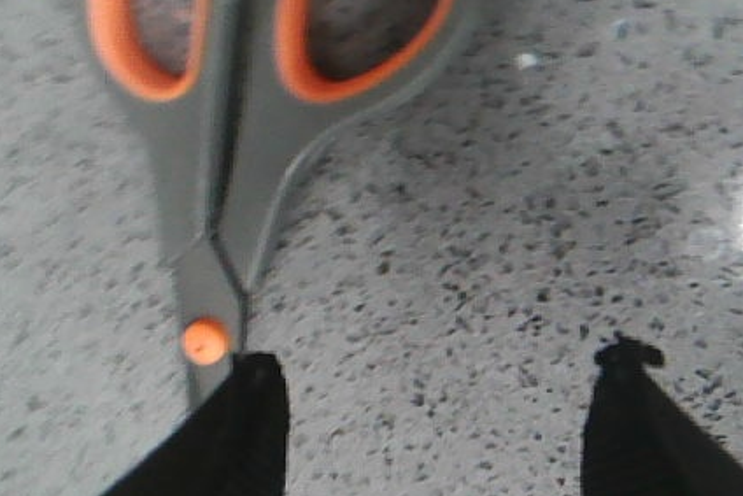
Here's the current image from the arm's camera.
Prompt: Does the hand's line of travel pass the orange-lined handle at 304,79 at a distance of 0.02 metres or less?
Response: No.

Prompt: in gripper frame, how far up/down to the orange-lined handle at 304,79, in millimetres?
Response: Up by 30 millimetres.

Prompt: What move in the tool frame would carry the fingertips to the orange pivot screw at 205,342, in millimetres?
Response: Left by 51 millimetres; down by 31 millimetres; forward by 71 millimetres.

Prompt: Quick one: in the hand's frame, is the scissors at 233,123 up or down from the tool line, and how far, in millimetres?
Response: Up by 20 millimetres.

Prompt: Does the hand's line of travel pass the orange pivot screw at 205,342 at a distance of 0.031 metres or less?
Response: No.

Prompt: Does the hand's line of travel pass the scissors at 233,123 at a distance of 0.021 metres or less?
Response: No.

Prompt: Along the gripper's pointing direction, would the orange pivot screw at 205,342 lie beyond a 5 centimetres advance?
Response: Yes.

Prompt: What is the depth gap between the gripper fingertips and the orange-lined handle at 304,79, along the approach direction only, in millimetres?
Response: 67 millimetres.

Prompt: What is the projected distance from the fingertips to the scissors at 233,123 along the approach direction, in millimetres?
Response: 71 millimetres.

